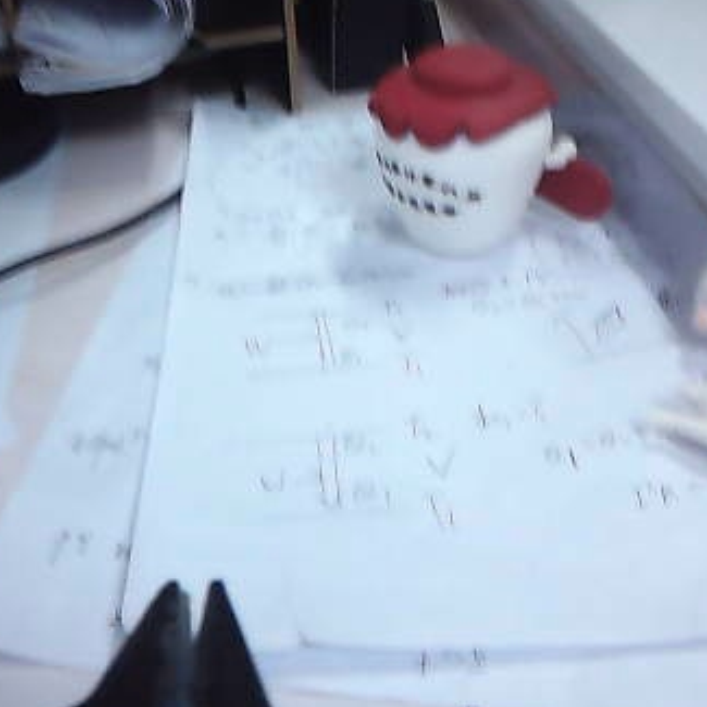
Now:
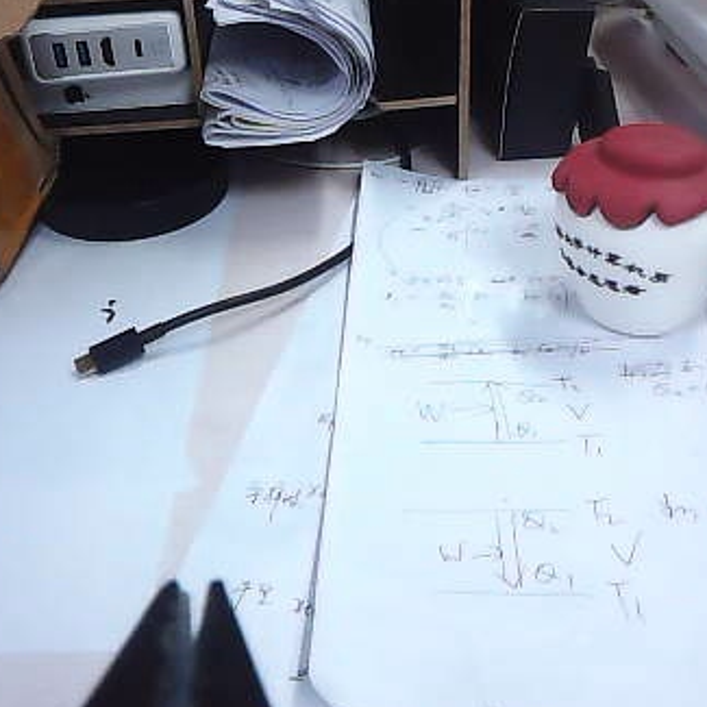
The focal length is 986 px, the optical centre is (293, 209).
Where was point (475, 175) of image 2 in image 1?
[308, 109]
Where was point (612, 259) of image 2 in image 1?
[427, 182]
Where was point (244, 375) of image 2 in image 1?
[69, 325]
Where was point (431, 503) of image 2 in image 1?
[255, 435]
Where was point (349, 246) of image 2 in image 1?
[179, 189]
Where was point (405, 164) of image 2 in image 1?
[239, 103]
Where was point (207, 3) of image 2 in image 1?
out of view
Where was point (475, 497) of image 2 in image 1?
[298, 425]
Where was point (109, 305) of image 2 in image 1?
out of view
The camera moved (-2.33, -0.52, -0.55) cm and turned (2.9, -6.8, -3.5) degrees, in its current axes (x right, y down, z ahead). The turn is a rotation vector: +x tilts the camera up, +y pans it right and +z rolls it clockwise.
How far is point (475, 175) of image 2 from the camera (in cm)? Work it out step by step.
Match in image 1: (308, 109)
Lens distortion: small
With the camera's turn undone = (308, 109) rotated by (-2.9, 6.8, 3.5) degrees = (430, 163)
Shift in x = 430 − 475 = -45 px
Pixels from centre = 430 − 293 = 137 px
Depth = (focal length × move right − pixels from centre × move ahead) / shift = (986 × (-2.33) − 137 × (-0.55)) / (-45) = (-2297.38 − (-75.35)) / (-45) = -2222.03 / (-45) = 49.4 cm
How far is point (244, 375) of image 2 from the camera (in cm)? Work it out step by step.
Match in image 1: (69, 325)
Lens distortion: small
With the camera's turn undone = (69, 325) rotated by (-2.9, 6.8, 3.5) degrees = (180, 363)
Shift in x = 180 − 244 = -64 px
Pixels from centre = 180 − 293 = -113 px
Depth = (focal length × move right − pixels from centre × move ahead) / shift = (986 × (-2.33) − (-113) × (-0.55)) / (-64) = (-2297.38 − 62.15) / (-64) = -2359.53 / (-64) = 36.9 cm
